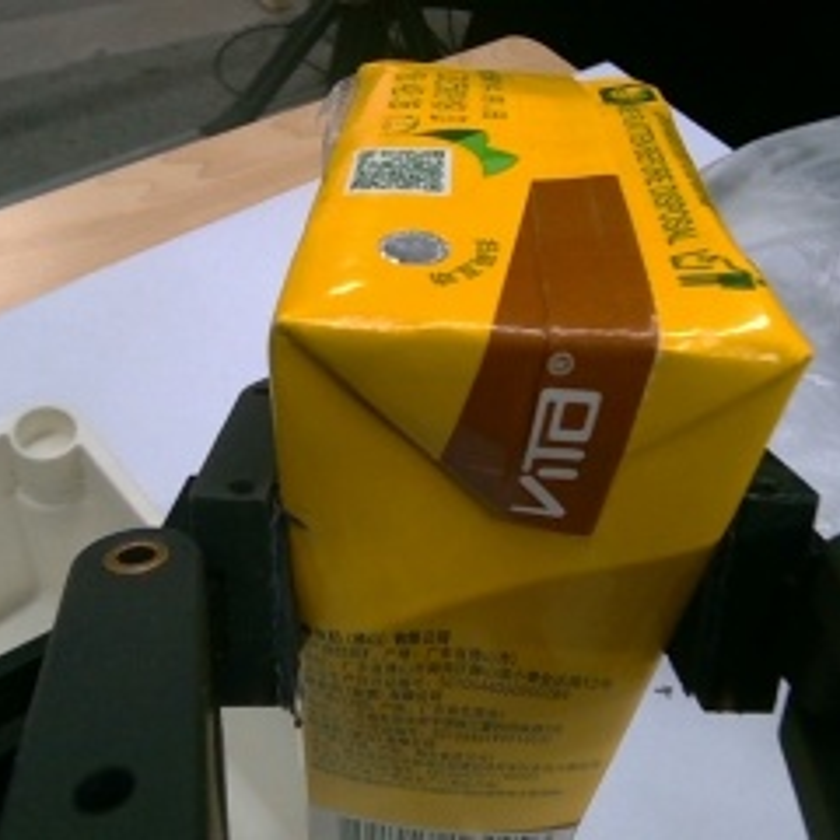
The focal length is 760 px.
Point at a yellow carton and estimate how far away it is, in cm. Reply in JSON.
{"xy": [540, 351], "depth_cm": 6.1}
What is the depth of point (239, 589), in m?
0.079
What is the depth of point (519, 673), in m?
0.085
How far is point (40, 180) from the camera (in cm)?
132.0
